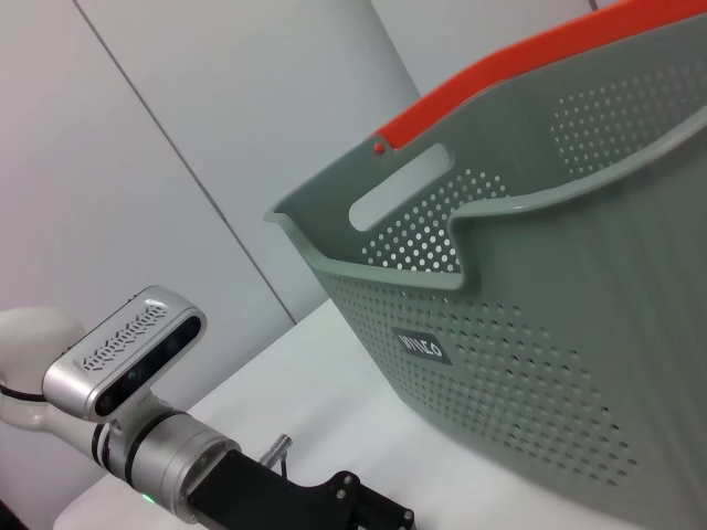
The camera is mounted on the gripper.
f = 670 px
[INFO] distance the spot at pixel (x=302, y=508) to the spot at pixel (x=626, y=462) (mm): 198
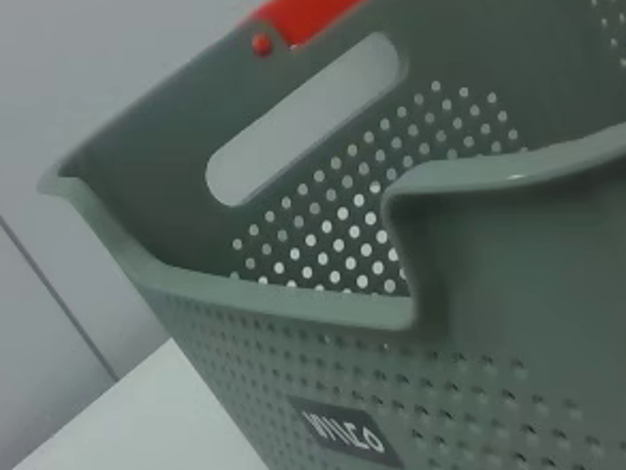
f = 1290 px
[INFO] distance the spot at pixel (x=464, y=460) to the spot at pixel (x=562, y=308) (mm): 90
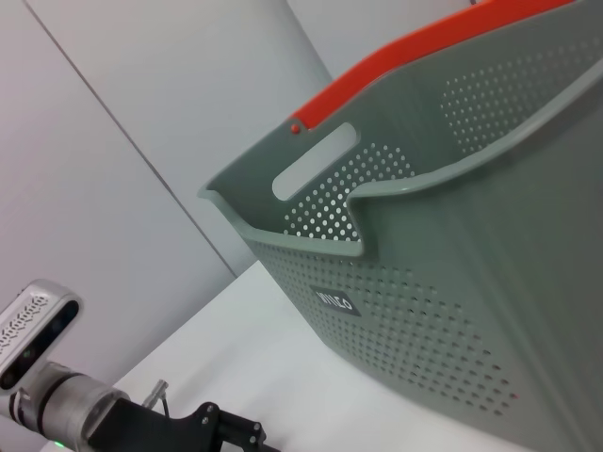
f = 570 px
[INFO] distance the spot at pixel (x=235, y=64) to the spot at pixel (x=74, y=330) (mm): 459
